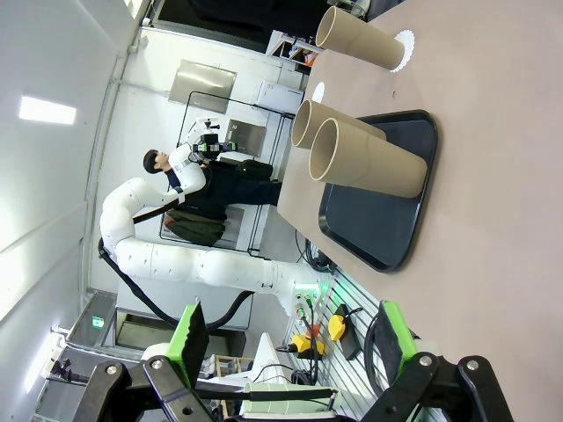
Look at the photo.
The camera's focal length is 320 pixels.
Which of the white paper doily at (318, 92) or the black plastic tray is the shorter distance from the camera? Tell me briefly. The black plastic tray, I think.
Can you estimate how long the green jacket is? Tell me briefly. Around 710 millimeters long.
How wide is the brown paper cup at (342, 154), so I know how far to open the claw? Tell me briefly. 73 millimeters wide.
